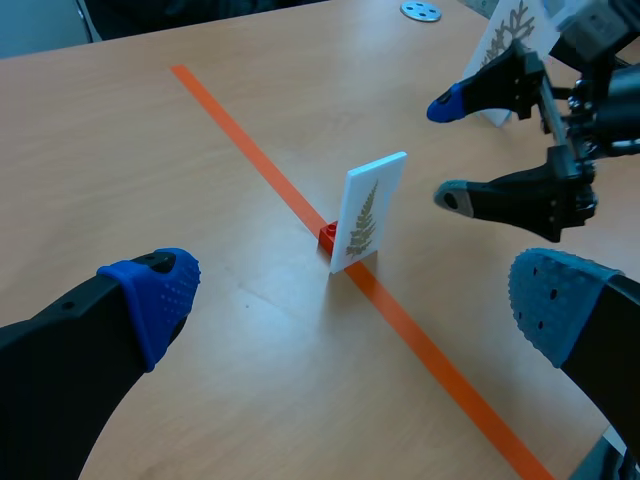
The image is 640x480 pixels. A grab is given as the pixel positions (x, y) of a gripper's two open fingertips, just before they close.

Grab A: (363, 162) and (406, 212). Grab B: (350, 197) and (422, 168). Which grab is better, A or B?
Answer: A

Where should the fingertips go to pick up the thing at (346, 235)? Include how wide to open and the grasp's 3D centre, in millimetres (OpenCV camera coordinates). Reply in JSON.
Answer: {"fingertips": [[329, 207], [404, 175]], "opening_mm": 75, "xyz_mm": [35, -44, 304]}

